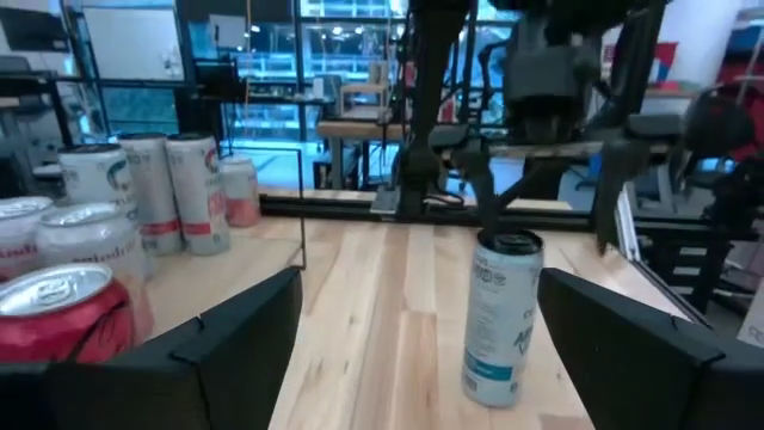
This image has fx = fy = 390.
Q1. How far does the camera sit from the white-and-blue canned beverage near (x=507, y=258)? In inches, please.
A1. It's about 11.6 in away.

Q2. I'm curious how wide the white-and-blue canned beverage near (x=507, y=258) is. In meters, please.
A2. Somewhere near 0.052 m.

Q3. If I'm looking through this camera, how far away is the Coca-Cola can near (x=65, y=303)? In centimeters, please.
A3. The camera is 19.6 cm from the Coca-Cola can near (x=65, y=303).

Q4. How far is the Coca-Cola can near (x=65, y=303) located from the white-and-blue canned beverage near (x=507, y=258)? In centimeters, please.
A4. Somewhere around 27.7 cm.

